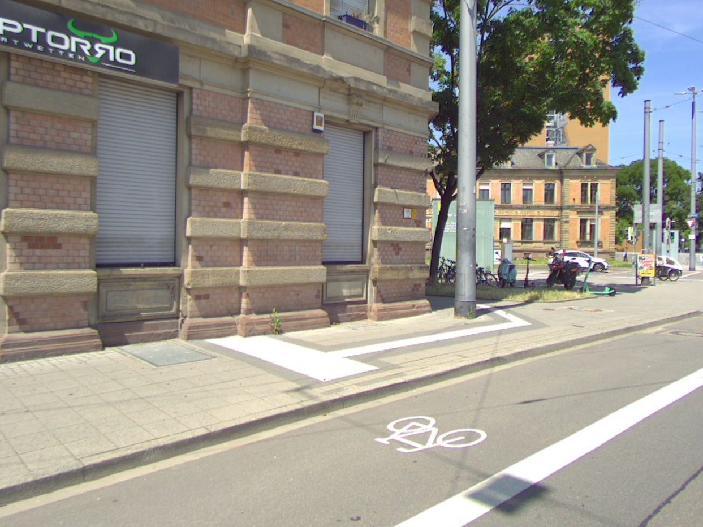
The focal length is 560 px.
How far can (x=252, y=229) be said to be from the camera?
8.07 meters

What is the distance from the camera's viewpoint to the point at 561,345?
8.99 meters

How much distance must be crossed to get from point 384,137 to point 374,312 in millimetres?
3073

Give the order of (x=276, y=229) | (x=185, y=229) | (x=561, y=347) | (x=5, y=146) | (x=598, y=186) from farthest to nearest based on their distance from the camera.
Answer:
(x=598, y=186) → (x=561, y=347) → (x=276, y=229) → (x=185, y=229) → (x=5, y=146)

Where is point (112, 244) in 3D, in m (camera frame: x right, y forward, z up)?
(-3.10, 7.01, 0.23)

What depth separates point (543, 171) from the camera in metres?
69.3

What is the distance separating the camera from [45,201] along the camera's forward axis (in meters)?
6.13

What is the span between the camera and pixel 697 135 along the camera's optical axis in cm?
4688

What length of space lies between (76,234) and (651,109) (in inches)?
952

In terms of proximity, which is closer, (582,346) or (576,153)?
(582,346)

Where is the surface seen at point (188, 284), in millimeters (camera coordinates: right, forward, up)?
(-2248, 7555, -274)

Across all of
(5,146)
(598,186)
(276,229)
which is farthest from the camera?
(598,186)

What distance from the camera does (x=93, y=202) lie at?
6638 mm

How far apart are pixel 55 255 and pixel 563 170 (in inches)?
2755

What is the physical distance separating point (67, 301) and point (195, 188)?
7.30ft

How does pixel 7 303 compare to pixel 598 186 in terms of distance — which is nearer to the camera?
pixel 7 303

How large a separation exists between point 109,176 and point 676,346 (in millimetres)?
8888

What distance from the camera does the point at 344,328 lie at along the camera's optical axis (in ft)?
29.5

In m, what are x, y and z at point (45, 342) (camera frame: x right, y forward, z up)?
(-3.47, 6.12, -0.87)

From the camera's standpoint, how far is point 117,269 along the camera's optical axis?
22.6 ft

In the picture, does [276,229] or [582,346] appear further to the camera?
[582,346]

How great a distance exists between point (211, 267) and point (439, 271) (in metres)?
13.9

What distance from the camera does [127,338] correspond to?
702 centimetres
